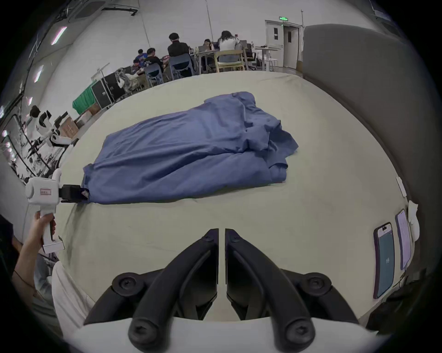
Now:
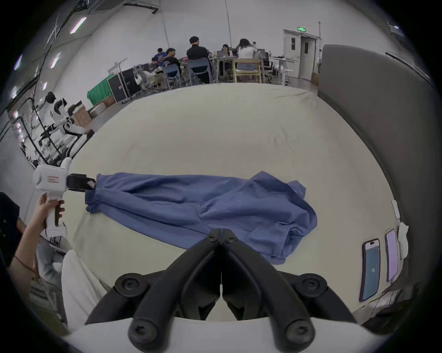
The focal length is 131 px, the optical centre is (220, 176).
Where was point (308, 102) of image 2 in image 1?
[293, 83]
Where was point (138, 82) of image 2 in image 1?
[121, 85]
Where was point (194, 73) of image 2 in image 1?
[176, 70]
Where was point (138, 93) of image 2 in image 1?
[123, 97]
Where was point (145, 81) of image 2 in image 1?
[128, 84]
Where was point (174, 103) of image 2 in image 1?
[151, 99]
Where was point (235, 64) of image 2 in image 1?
[217, 57]
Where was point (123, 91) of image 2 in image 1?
[108, 97]
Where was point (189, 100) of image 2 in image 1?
[166, 94]
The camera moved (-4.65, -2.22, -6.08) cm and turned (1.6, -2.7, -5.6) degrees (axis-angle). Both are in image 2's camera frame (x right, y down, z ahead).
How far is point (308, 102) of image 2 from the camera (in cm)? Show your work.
In image 1: (293, 83)
Lens distortion: too large to triangulate
Depth by eye ≈ 65.1 cm
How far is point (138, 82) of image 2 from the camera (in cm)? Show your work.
In image 1: (121, 85)
Lens distortion: too large to triangulate
Depth by eye ≈ 260.2 cm
